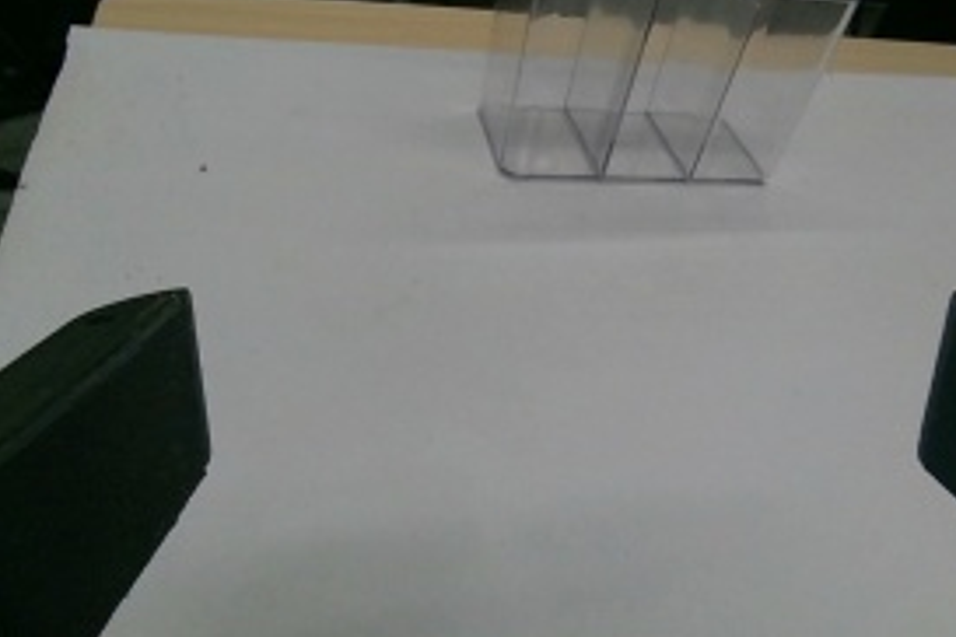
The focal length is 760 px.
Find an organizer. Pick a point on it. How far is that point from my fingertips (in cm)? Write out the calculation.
Where the fingertips would meet: at (584, 355), depth ≈ 11.2 cm
Organizer: at (670, 8), depth ≈ 27.2 cm
Forward = object depth − fingertip depth = 27.2 − 11.2 = 16.0 cm
Right of the fingertips ≈ 4.6 cm
Down from the fingertips ≈ -11.5 cm
Distance = √(forward² + right² + down²) = √(16.0² + 4.6² + (-11.5)²) = 20.2 cm
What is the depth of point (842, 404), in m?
0.250
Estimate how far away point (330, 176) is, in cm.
29.1
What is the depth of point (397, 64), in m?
0.362
